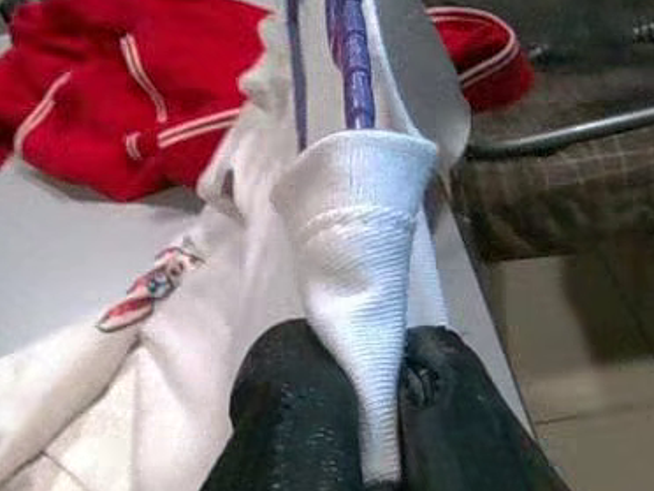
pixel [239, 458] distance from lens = 2.6in
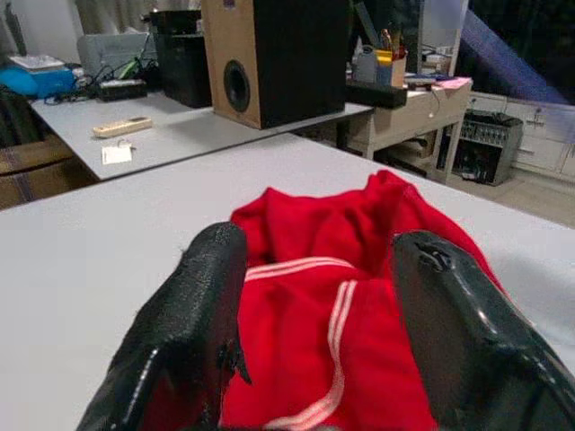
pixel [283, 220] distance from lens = 14.2in
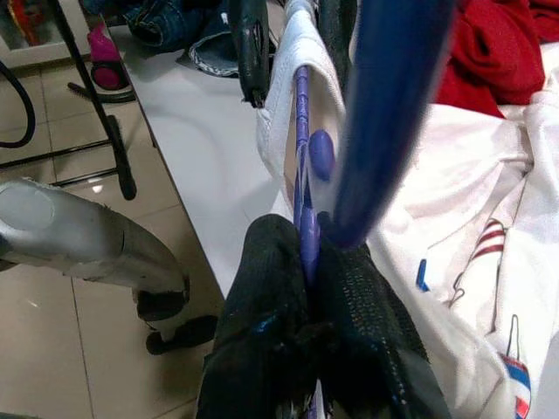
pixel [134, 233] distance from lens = 20.2in
